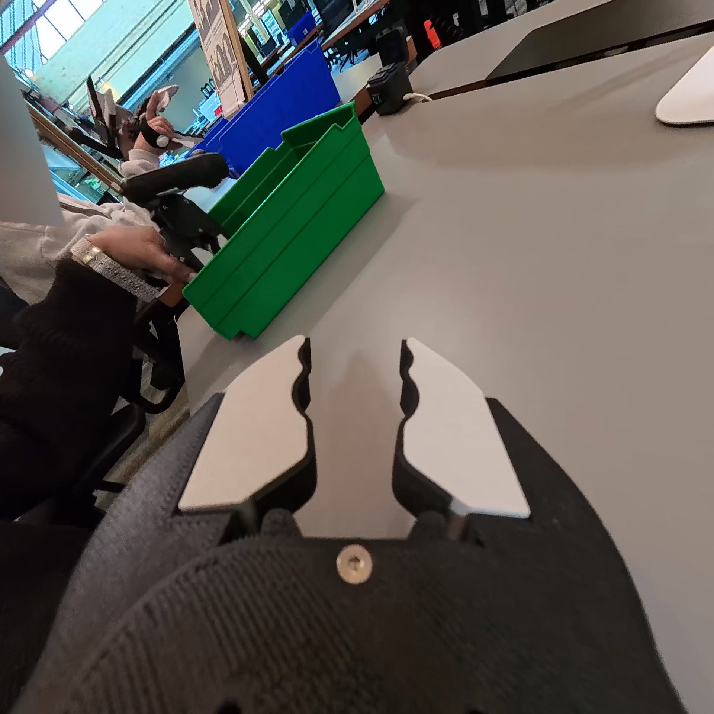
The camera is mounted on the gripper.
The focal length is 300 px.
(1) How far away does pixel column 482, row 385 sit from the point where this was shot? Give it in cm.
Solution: 19.0cm.
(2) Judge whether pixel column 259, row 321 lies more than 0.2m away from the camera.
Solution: Yes.
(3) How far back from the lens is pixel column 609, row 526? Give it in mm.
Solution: 127mm.
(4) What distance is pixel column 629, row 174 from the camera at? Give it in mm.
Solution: 212mm.
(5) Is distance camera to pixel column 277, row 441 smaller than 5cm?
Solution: No.
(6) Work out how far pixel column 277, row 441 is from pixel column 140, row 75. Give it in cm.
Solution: 670.6cm.
